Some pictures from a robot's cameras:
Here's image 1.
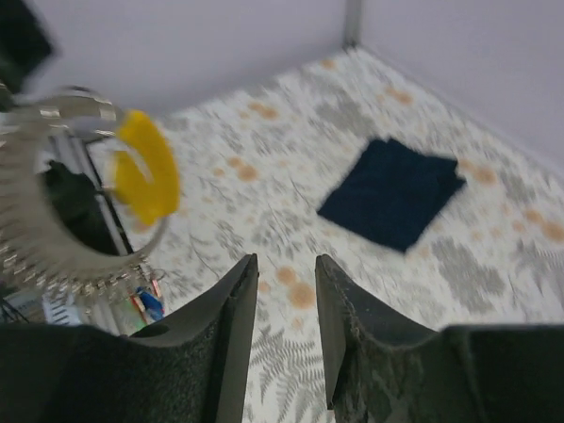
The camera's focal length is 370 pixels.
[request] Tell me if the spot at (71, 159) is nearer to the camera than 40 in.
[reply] yes
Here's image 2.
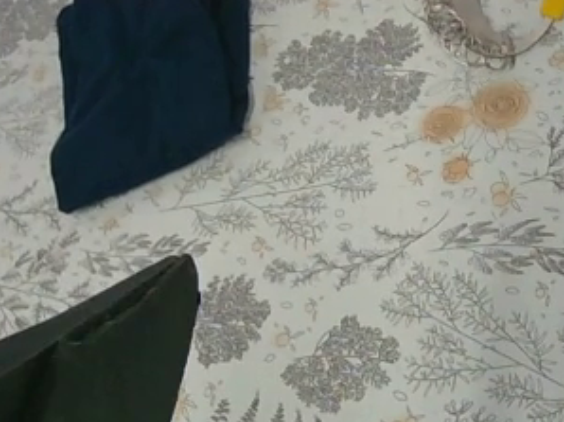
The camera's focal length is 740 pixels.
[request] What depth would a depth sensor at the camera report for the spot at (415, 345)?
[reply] 17.2 in from the camera.
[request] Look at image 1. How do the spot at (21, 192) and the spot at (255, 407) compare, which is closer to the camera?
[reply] The closer one is the spot at (21, 192).
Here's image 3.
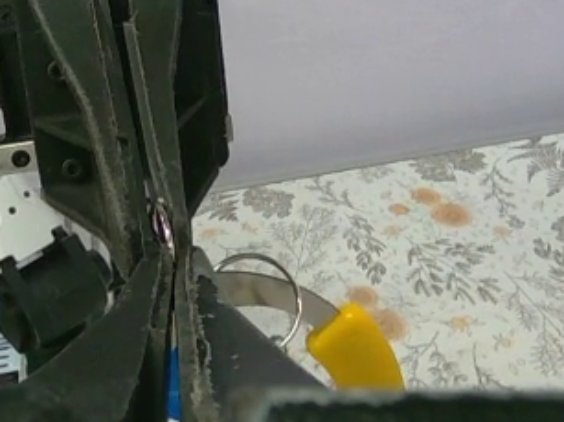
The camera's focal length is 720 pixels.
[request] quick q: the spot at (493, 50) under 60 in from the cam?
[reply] yes
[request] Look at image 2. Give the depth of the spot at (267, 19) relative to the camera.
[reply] About 24.3 in from the camera.
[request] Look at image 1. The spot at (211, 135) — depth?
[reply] Somewhere near 29.5 in.
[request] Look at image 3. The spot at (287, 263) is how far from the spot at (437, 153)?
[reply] Approximately 10.5 in.
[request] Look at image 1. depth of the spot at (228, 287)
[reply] Somewhere near 4.1 in.
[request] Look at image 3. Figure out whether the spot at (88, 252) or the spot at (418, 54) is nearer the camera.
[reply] The closer one is the spot at (88, 252).
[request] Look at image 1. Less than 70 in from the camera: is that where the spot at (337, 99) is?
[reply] yes
